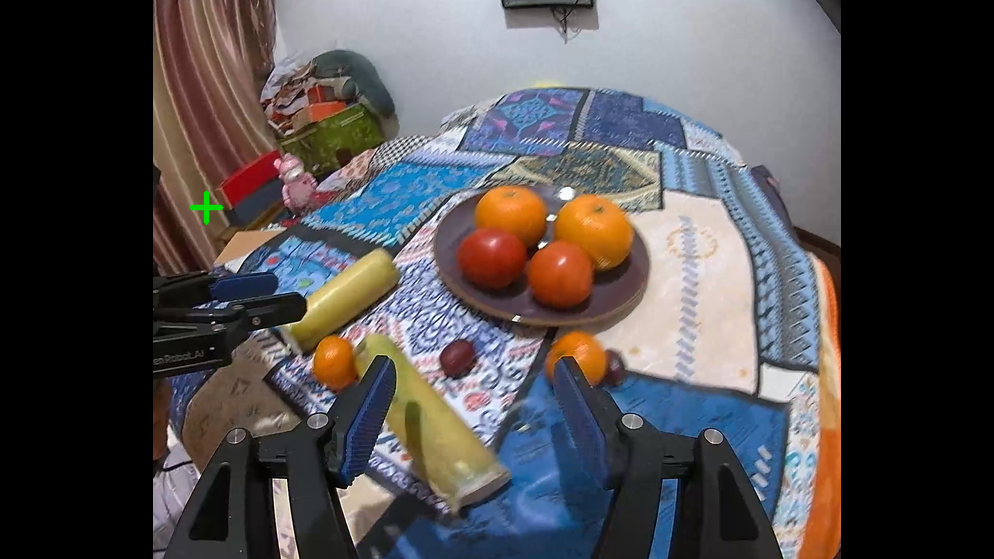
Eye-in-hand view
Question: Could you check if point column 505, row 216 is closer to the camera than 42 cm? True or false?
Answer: true

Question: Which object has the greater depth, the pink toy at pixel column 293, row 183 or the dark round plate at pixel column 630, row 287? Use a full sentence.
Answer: Ranking the pink toy at pixel column 293, row 183 and the dark round plate at pixel column 630, row 287 by depth, the farther comes out as the pink toy.

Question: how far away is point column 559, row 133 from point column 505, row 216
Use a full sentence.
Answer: The Euclidean distance from point column 505, row 216 to point column 559, row 133 measures 34.6 cm.

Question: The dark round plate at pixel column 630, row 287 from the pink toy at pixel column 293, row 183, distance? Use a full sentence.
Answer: Between the dark round plate at pixel column 630, row 287 and the pink toy at pixel column 293, row 183, the distance is 103.9 cm.

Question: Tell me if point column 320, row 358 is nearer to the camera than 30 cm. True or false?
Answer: true

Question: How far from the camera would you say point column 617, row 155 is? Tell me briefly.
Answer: The depth of point column 617, row 155 is 42.9 cm.

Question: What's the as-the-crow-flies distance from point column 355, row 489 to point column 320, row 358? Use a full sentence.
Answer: The actual distance between point column 355, row 489 and point column 320, row 358 is close to 8.4 cm.

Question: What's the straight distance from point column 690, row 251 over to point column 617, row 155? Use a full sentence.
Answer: The real-world distance between point column 690, row 251 and point column 617, row 155 is approximately 25.9 cm.

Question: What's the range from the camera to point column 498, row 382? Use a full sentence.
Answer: In this image, the depth of point column 498, row 382 is roughly 18.2 cm.

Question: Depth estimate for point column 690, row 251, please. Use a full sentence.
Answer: Along the camera's viewing axis, point column 690, row 251 is 23.7 cm out.

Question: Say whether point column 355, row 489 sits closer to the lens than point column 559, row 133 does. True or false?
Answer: true

